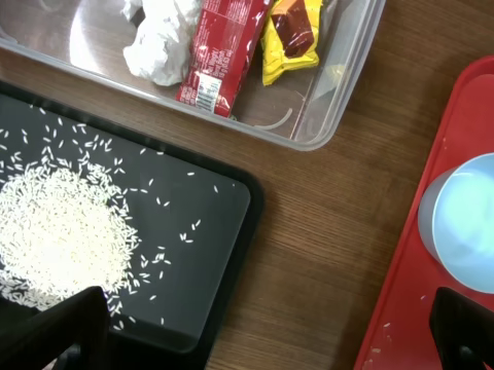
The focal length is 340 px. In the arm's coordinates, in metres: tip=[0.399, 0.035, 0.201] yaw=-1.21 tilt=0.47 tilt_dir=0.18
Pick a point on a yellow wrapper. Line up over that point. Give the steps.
Yellow wrapper: pixel (277, 63)
Spot straight below the gripper: (250, 224)
Gap right in the picture ≈ 0.021 m
Gap up in the picture ≈ 0.137 m
Picture right, in the arm's axes = (cos(yaw), sin(yaw)) = (cos(-1.21), sin(-1.21)) = (0.353, -0.936)
Picture up, in the arm's axes = (-sin(yaw), cos(yaw)) = (0.936, 0.353)
Move = gap right · picture right + gap up · picture up = 0.021 · (0.353, -0.936) + 0.137 · (0.936, 0.353) = (0.136, 0.029) m
Target = tip + move = (0.399, 0.035) + (0.136, 0.029) = (0.535, 0.064) m
Length of the move = √(0.136² + 0.029²) = 0.139 m
Already lined up (within 0.02 m)? 0.139 ≥ 0.02, so no
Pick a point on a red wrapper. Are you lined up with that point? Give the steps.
Red wrapper: pixel (232, 21)
Spot straight below the gripper: (250, 224)
Gap right in the picture ≈ -0.016 m
Gap up in the picture ≈ 0.158 m
Picture right, in the arm's axes = (cos(yaw), sin(yaw)) = (cos(-1.21), sin(-1.21)) = (0.353, -0.936)
Picture up, in the arm's axes = (-sin(yaw), cos(yaw)) = (0.936, 0.353)
Move = gap right · picture right + gap up · picture up = -0.016 · (0.353, -0.936) + 0.158 · (0.936, 0.353) = (0.142, 0.071) m
Target = tip + move = (0.399, 0.035) + (0.142, 0.071) = (0.541, 0.106) m
Length of the move = √(0.142² + 0.071²) = 0.159 m
Lined up (within 0.02 m)? 0.159 ≥ 0.02, so no
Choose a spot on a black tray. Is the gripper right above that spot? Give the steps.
Black tray: pixel (172, 345)
Spot straight below the gripper: (250, 224)
Gap right in the picture ≈ -0.067 m
Gap up in the picture ≈ -0.109 m
Picture right, in the arm's axes = (cos(yaw), sin(yaw)) = (cos(-1.21), sin(-1.21)) = (0.353, -0.936)
Picture up, in the arm's axes = (-sin(yaw), cos(yaw)) = (0.936, 0.353)
Move = gap right · picture right + gap up · picture up = -0.067 · (0.353, -0.936) + (-0.109) · (0.936, 0.353) = (-0.126, 0.024) m
Target = tip + move = (0.399, 0.035) + (-0.126, 0.024) = (0.273, 0.059) m
Length of the move = √((-0.126)² + 0.024²) = 0.128 m
Lined up (within 0.02 m)? 0.128 ≥ 0.02, so no
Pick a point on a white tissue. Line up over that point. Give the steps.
White tissue: pixel (155, 56)
Spot straight below the gripper: (250, 224)
Gap right in the picture ≈ -0.069 m
Gap up in the picture ≈ 0.125 m
Picture right, in the arm's axes = (cos(yaw), sin(yaw)) = (cos(-1.21), sin(-1.21)) = (0.353, -0.936)
Picture up, in the arm's axes = (-sin(yaw), cos(yaw)) = (0.936, 0.353)
Move = gap right · picture right + gap up · picture up = -0.069 · (0.353, -0.936) + 0.125 · (0.936, 0.353) = (0.093, 0.109) m
Target = tip + move = (0.399, 0.035) + (0.093, 0.109) = (0.492, 0.144) m
Length of the move = √(0.093² + 0.109²) = 0.143 m
Already lined up (within 0.02 m)? 0.143 ≥ 0.02, so no
